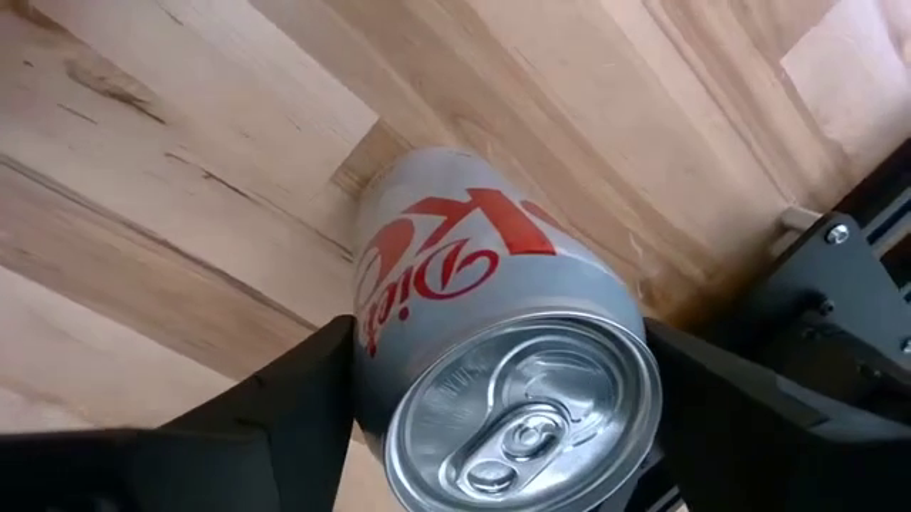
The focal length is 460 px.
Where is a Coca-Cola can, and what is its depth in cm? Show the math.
Position in the image: (507, 384)
Endpoints: (357, 329), (642, 329)
Apparent size = 642 − 357 = 285 px
True size ≈ 5.4 cm
Distance = focal length × true size / apparent size = 460 × 5.4 / 285 = 8.7 cm
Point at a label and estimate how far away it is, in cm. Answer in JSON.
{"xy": [437, 253], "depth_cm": 9.1}
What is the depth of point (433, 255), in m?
0.091
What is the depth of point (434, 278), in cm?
8.6
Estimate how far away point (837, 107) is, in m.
0.215
